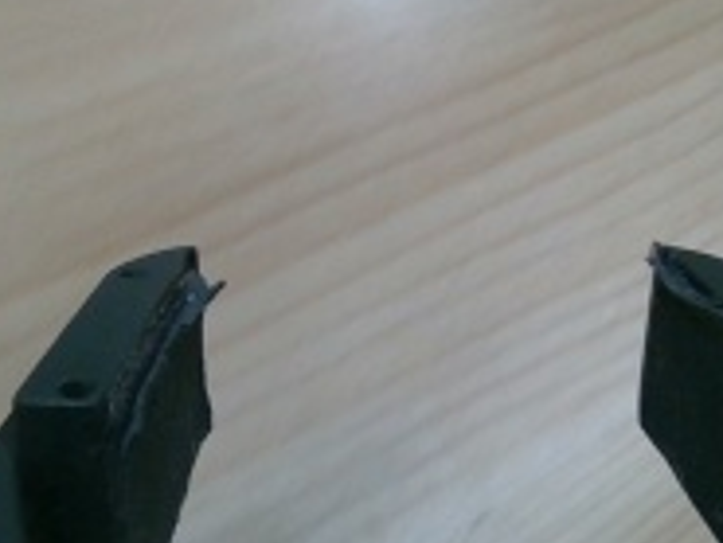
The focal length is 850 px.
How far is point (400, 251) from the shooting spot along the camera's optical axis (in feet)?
0.576

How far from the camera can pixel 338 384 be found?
158 mm

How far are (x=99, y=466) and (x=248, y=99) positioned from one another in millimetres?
139

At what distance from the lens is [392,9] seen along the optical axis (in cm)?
21.6

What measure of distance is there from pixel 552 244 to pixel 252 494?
80mm

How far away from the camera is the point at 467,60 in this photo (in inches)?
8.14

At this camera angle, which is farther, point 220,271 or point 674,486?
point 220,271

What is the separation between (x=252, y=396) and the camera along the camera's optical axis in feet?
0.514

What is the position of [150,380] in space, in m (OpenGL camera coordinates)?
(-0.020, -0.010, -0.080)

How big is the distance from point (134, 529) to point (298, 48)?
0.504ft

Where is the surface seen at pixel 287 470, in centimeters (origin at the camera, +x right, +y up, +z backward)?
(-1.3, -3.5, -14.9)

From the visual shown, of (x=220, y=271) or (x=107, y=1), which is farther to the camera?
(x=107, y=1)

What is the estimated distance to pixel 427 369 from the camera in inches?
6.34

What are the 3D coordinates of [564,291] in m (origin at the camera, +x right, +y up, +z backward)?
(0.041, -0.004, -0.172)

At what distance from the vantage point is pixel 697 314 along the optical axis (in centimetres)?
8.9

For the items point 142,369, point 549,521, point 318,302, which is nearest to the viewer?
point 142,369

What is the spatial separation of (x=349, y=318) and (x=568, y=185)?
59 millimetres

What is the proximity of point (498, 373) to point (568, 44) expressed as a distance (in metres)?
0.094

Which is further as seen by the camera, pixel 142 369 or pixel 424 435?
pixel 424 435

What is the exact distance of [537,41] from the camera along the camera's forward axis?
212 mm

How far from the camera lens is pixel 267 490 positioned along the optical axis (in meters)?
0.147

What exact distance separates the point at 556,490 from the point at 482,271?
0.152 ft

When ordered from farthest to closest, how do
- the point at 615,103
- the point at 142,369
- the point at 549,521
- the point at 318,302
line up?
the point at 615,103 → the point at 318,302 → the point at 549,521 → the point at 142,369
